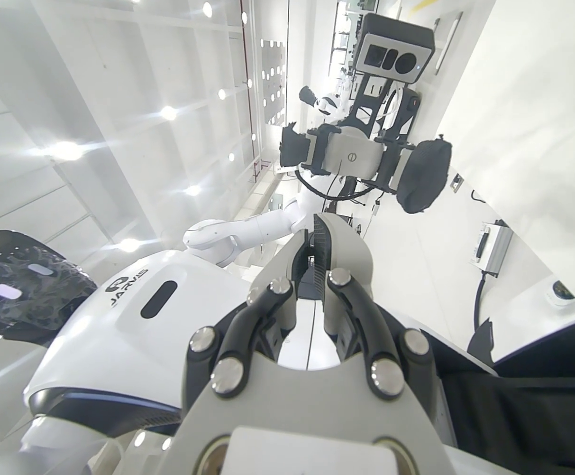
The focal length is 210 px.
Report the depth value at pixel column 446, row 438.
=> 45.3 cm.
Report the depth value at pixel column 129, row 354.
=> 33.8 cm.
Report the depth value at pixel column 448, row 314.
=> 124.9 cm.
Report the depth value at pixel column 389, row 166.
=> 19.6 cm.
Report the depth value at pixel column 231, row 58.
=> 568.6 cm.
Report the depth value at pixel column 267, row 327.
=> 7.9 cm.
